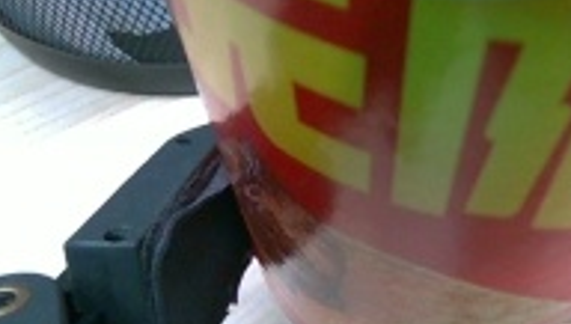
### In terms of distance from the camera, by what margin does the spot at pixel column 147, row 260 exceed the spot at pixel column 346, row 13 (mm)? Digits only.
36

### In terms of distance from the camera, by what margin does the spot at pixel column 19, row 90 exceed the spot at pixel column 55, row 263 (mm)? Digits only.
44

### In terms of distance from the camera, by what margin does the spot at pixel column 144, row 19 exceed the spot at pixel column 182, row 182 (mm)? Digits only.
125

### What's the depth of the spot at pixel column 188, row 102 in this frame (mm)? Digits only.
233

